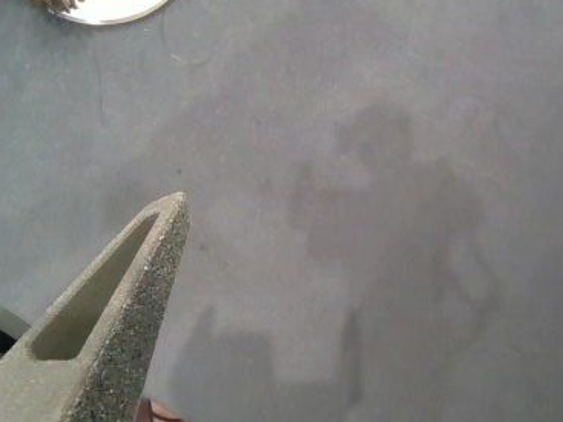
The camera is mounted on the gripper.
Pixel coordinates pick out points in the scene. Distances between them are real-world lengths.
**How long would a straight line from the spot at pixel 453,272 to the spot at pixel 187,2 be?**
29.6 centimetres

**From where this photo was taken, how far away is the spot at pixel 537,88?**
41.2 centimetres

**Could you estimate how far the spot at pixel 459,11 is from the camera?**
41.9 centimetres

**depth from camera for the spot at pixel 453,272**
37.7 centimetres

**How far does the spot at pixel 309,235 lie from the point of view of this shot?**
37.5 centimetres

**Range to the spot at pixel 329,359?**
35.9 centimetres

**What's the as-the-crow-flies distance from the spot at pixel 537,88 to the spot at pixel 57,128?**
38.5 centimetres

